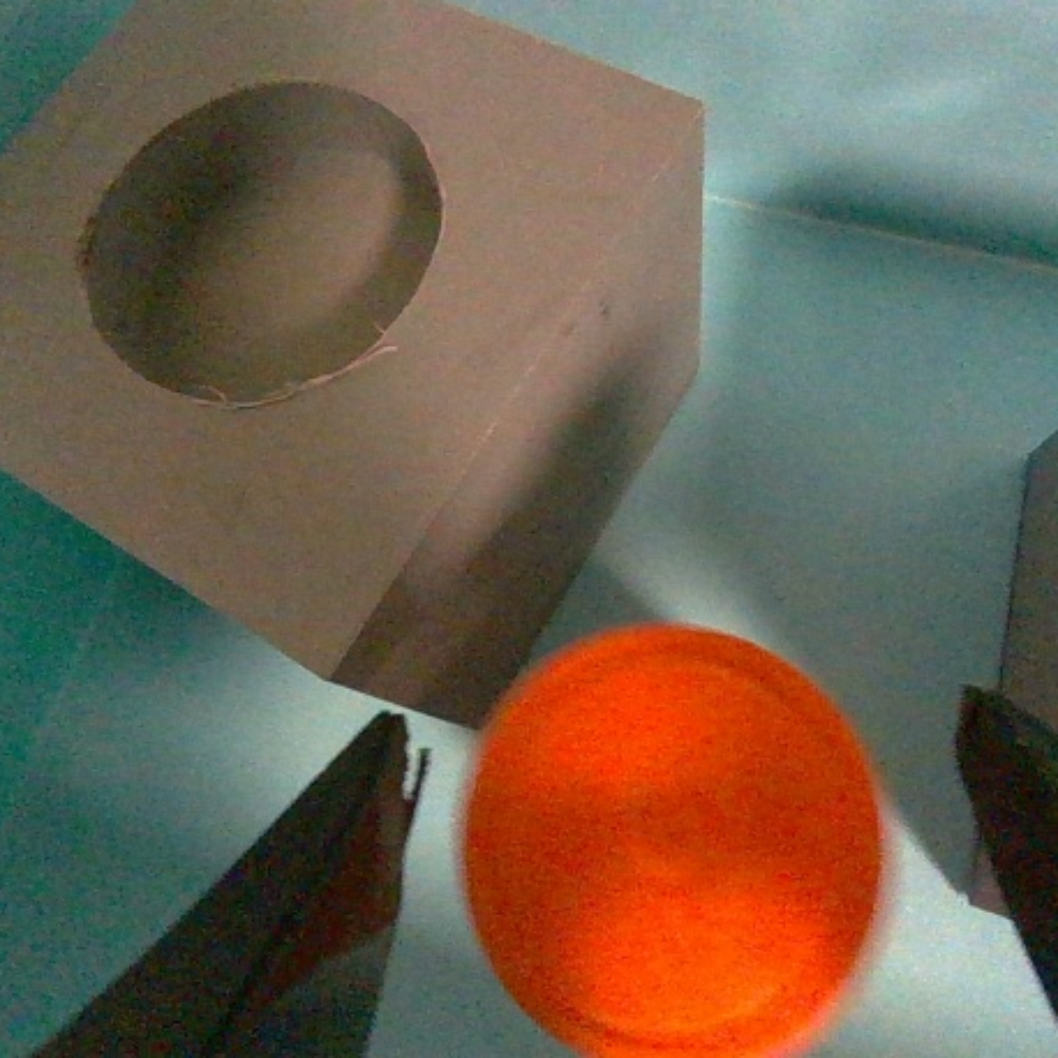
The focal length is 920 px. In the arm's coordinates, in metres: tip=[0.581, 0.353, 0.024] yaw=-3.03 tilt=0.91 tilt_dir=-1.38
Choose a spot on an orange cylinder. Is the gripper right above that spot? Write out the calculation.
Orange cylinder: at (666, 837)
Spot straight below the gripper: (642, 724)
Offset right in the image ≈ 0.003 m
Offset up in the image ≈ -0.011 m
Image right, in the arm's axes = (cos(yaw), sin(yaw)) = (cos(-3.03), sin(-3.03)) = (-0.994, -0.111)
Image up, in the arm's axes = (-sin(yaw), cos(yaw)) = (0.111, -0.994)
Move = offset right · image right + offset up · image up = 0.003 · (-0.994, -0.111) + (-0.011) · (0.111, -0.994) = (-0.004, 0.011) m
Target = tip + move = (0.581, 0.353) + (-0.004, 0.011) = (0.577, 0.364) m
Distance to move = √((-0.004)² + 0.011²) = 0.012 m
Lined up (within 0.02 m)? 0.012 < 0.02, so yes
